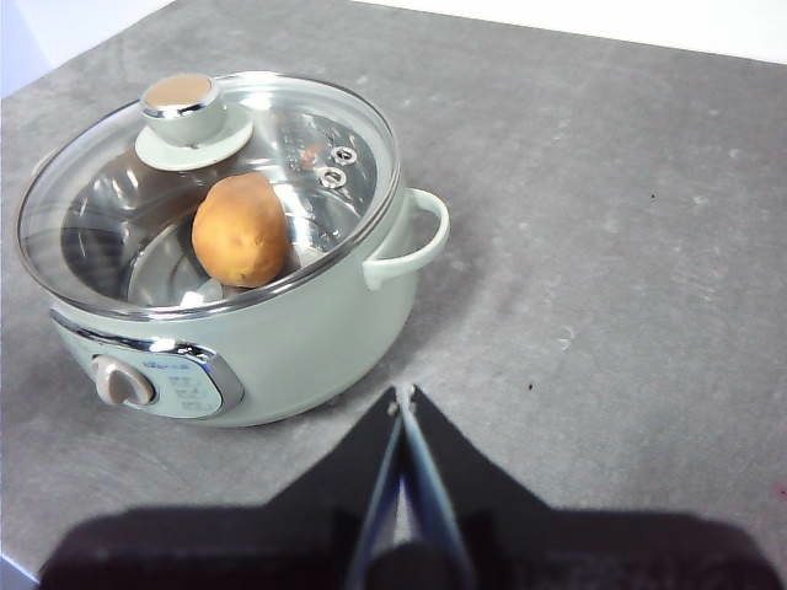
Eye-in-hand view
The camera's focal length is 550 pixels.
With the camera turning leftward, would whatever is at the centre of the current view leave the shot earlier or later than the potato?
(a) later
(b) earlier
(b)
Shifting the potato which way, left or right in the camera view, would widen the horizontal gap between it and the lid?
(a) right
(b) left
(a)
